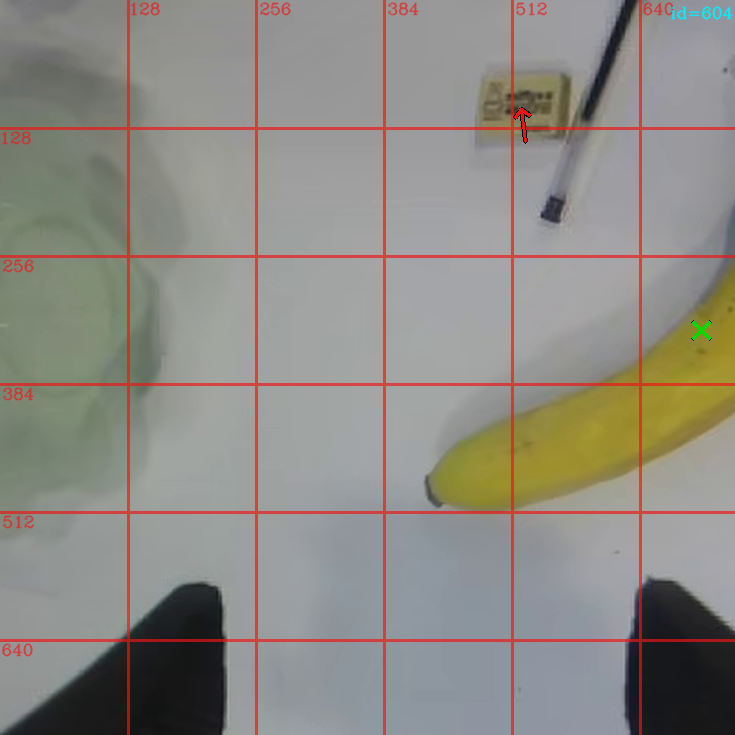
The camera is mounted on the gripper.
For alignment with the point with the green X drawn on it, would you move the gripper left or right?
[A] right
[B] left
A
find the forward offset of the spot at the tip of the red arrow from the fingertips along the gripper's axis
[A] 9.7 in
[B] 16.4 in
A
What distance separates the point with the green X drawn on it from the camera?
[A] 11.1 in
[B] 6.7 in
A
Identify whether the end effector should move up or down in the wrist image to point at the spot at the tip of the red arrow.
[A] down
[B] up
B
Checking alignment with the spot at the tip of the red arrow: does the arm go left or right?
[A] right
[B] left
A
